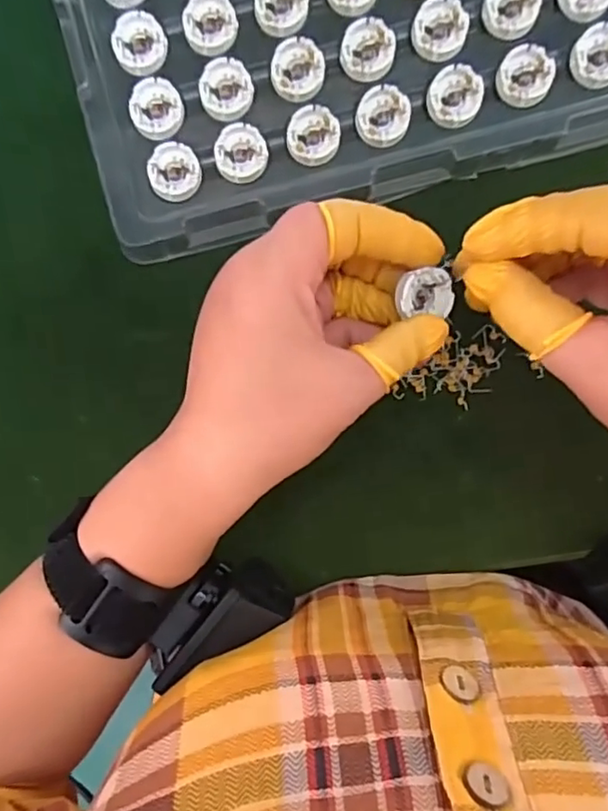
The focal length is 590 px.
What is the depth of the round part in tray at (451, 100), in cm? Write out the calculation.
Edge pixels: (455, 63), (455, 129)
Real size ≈ 2.8 cm
Size in pixels = 129 - 63 = 66 px
Distance from the camera = focal length * real size / size in pixels = 590 * 2.8 / 66 = 25.0 cm
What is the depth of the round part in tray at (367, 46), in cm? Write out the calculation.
Edge pixels: (368, 16), (368, 83)
Real size ≈ 2.9 cm
Size in pixels = 83 - 16 = 67 px
Distance from the camera = focal length * real size / size in pixels = 590 * 2.9 / 67 = 25.5 cm
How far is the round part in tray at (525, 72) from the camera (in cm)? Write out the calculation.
Edge pixels: (525, 43), (525, 109)
Real size ≈ 2.8 cm
Size in pixels = 109 - 43 = 66 px
Distance from the camera = focal length * real size / size in pixels = 590 * 2.8 / 66 = 25.0 cm
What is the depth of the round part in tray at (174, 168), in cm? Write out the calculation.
Edge pixels: (173, 141), (173, 203)
Real size ≈ 2.8 cm
Size in pixels = 203 - 141 = 62 px
Distance from the camera = focal length * real size / size in pixels = 590 * 2.8 / 62 = 26.6 cm
